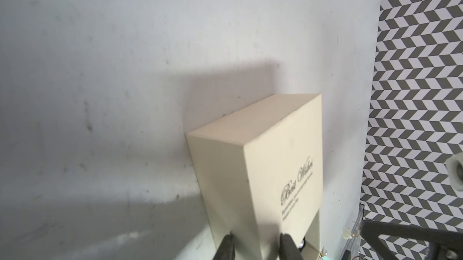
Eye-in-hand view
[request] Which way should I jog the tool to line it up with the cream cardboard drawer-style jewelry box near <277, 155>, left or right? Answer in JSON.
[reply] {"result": "right"}
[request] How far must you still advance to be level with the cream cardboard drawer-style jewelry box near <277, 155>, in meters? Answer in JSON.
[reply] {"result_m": 0.013}
